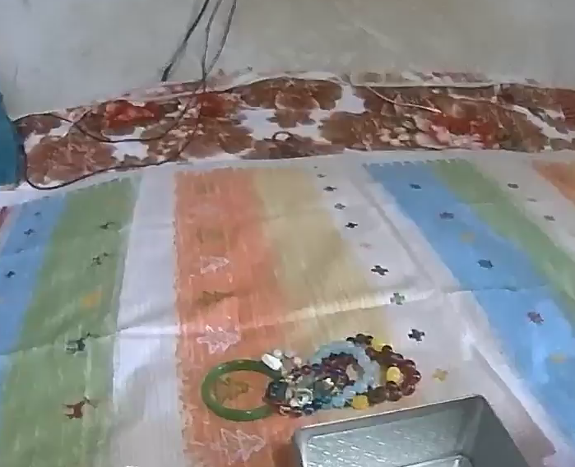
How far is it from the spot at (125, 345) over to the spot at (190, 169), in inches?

16.8

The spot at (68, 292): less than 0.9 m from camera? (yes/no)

yes

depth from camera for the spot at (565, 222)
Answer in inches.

28.0

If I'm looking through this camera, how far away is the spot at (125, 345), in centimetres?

47.4

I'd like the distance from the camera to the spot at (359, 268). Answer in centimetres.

58.3

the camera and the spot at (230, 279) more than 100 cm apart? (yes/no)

no

